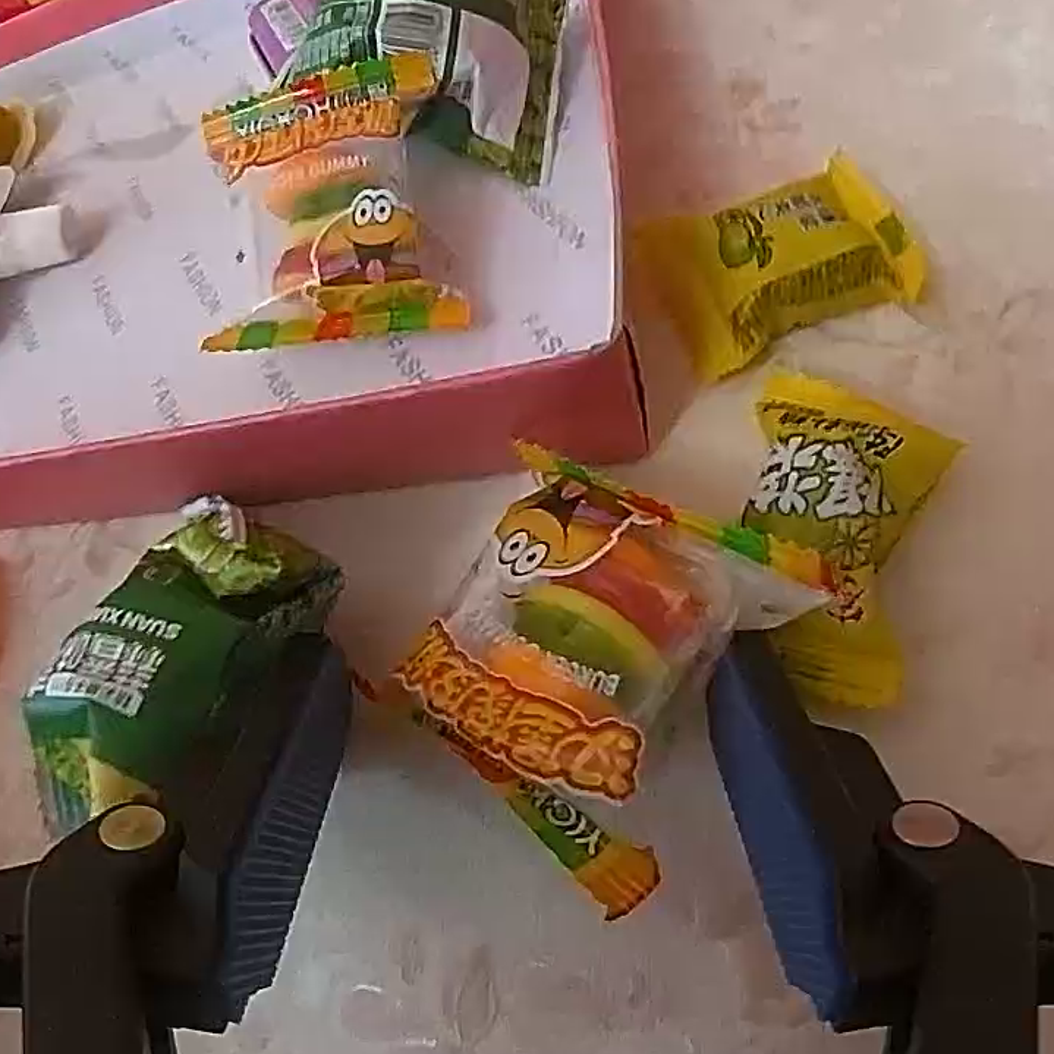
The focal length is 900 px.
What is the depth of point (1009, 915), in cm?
6.1
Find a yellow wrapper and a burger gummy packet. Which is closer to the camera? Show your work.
Yellow wrapper: at (818, 247), depth ≈ 14.3 cm
Burger gummy packet: at (312, 154), depth ≈ 16.4 cm
Comparison: 14.3 < 16.4
Answer: yellow wrapper
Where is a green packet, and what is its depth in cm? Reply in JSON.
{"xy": [134, 691], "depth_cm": 10.6}
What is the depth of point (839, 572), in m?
0.114
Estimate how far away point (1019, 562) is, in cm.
12.5
